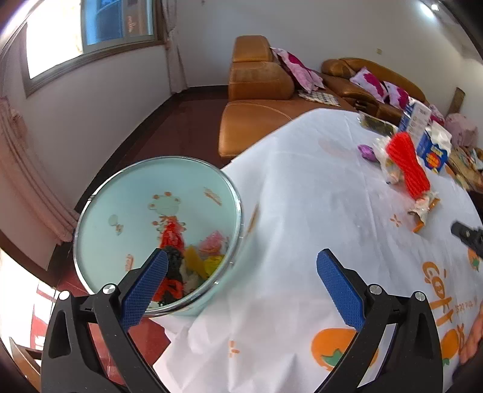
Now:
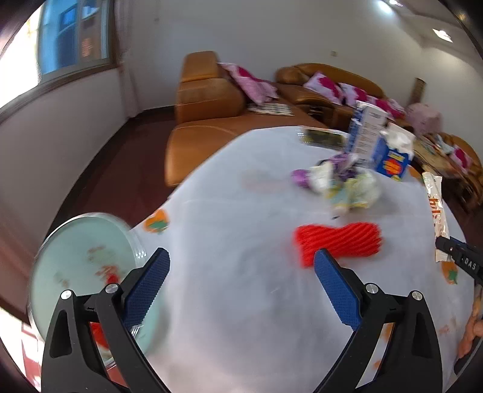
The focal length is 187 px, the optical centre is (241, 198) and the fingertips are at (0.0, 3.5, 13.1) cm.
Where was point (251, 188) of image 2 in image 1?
[327, 151]
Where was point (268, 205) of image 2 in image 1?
[343, 165]
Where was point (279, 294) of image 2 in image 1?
[361, 231]
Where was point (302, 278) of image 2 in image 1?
[375, 222]
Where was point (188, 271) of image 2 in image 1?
[287, 202]
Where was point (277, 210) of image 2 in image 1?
[350, 170]
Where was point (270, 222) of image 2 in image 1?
[346, 177]
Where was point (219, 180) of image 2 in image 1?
[301, 140]
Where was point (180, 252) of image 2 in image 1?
[277, 188]
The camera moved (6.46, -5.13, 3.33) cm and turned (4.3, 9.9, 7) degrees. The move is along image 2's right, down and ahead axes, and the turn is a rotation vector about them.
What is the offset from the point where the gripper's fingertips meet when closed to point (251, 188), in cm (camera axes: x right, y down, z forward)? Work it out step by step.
Match in image 1: (327, 151)
Lens distortion: too large to triangulate
Depth by eye ≈ 24.8 cm
Right of the camera = (x - centre x) × depth / focal length = (251 - 241) × 24.8 / 187 = 1.3 cm
Down from the camera = (y - centre y) × depth / focal length = (188 - 198) × 24.8 / 187 = -1.3 cm
Offset = (right, down, depth) - fingertips = (1.3, -1.3, 24.8) - (0.0, 3.5, 13.1) = (1.3, -4.8, 11.7) cm
Between the fingers? no
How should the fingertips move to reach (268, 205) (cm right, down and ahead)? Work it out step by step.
Match in image 1: (343, 165)
Lens distortion: too large to triangulate
Depth by eye ≈ 22.8 cm
Right of the camera = (x - centre x) × depth / focal length = (268 - 241) × 22.8 / 187 = 3.3 cm
Down from the camera = (y - centre y) × depth / focal length = (205 - 198) × 22.8 / 187 = 0.9 cm
Offset = (right, down, depth) - fingertips = (3.3, 0.9, 22.8) - (0.0, 3.5, 13.1) = (3.3, -2.6, 9.7) cm
Between the fingers? no
